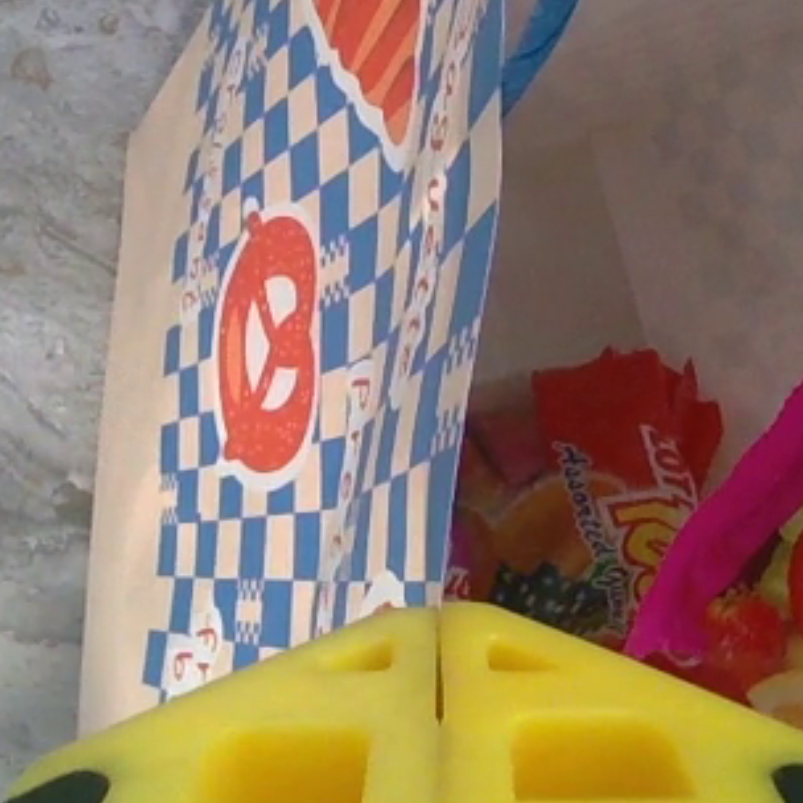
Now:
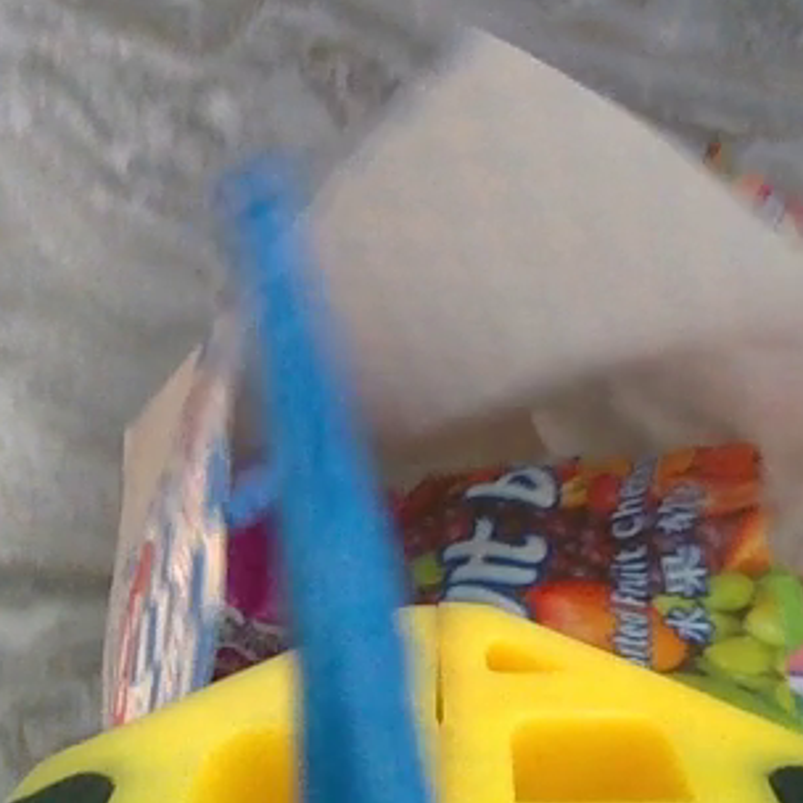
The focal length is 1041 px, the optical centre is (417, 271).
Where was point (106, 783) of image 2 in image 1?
on the gripper
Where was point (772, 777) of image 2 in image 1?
on the gripper
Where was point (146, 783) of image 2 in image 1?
on the gripper
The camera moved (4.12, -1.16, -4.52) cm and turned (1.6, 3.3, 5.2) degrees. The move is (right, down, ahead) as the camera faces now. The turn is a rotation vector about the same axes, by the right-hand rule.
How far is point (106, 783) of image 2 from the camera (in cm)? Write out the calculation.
Match in image 1: it moves with the camera, so can't triangulate
Estimated depth ≈ 6.2 cm
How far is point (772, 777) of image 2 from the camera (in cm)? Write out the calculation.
Match in image 1: it moves with the camera, so can't triangulate
Estimated depth ≈ 6.1 cm
